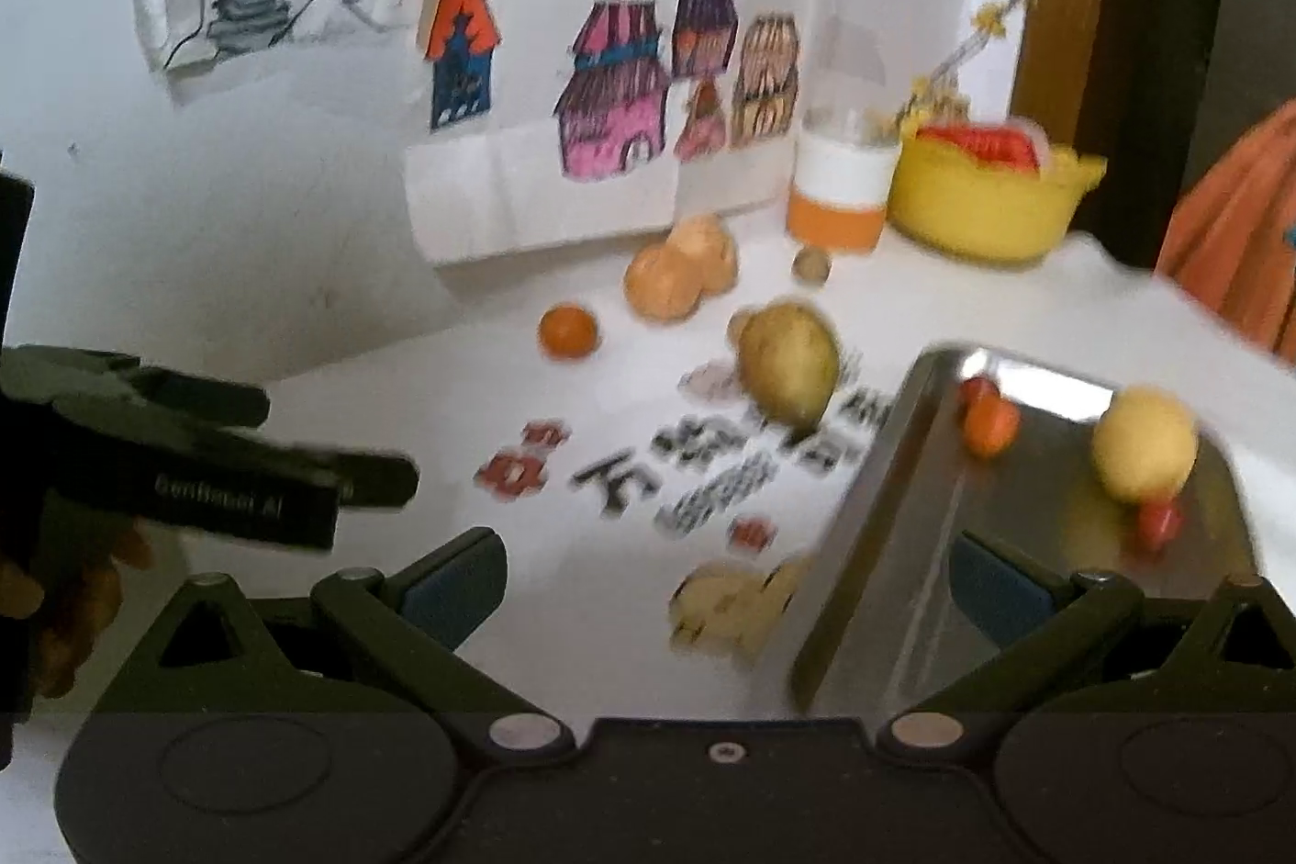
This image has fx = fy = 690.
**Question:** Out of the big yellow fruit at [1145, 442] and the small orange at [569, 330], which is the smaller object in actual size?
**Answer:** the small orange

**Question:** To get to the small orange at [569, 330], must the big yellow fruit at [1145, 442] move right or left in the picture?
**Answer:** left

